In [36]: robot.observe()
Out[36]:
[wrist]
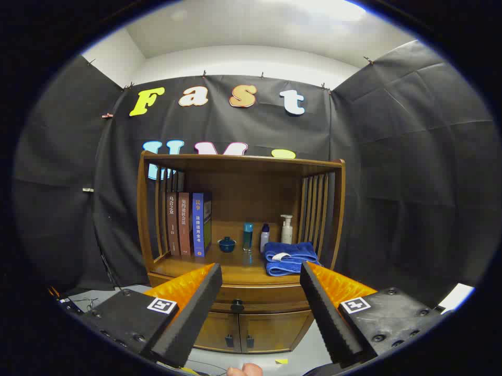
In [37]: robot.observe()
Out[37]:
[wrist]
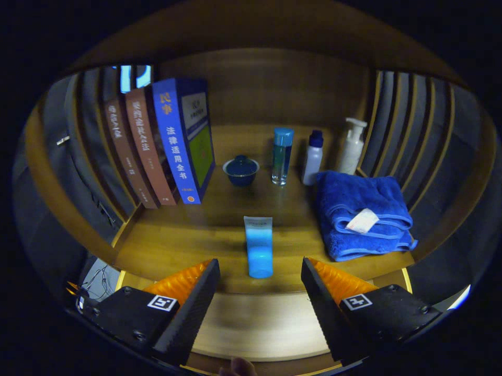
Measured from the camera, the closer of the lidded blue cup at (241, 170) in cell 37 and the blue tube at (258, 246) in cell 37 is the blue tube.
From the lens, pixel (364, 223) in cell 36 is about 81.9 centimetres away.
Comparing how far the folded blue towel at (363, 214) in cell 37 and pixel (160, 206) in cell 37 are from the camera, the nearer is the folded blue towel at (363, 214) in cell 37.
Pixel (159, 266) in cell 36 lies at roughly 43.4 centimetres from the camera.
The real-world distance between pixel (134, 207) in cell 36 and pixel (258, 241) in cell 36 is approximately 91.4 centimetres.
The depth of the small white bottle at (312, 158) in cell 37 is 32.7 centimetres.
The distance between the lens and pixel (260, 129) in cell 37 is 38.5 centimetres.
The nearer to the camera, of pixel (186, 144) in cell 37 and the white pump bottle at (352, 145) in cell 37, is pixel (186, 144) in cell 37.
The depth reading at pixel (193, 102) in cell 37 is 25.3 centimetres.
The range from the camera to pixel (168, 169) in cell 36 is 59.5 centimetres.
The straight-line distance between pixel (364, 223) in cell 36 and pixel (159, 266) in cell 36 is 103.4 centimetres.
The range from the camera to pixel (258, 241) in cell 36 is 74.0 centimetres.
